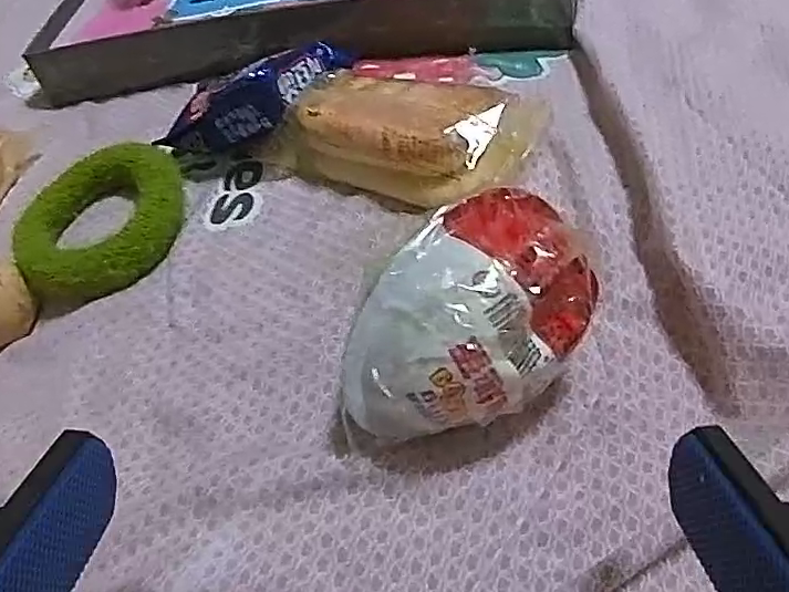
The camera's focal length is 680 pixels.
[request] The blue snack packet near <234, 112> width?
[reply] About 2.7 centimeters.
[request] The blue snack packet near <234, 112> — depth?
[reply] About 25.5 centimeters.
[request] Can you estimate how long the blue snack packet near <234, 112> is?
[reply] About 9.0 centimeters.
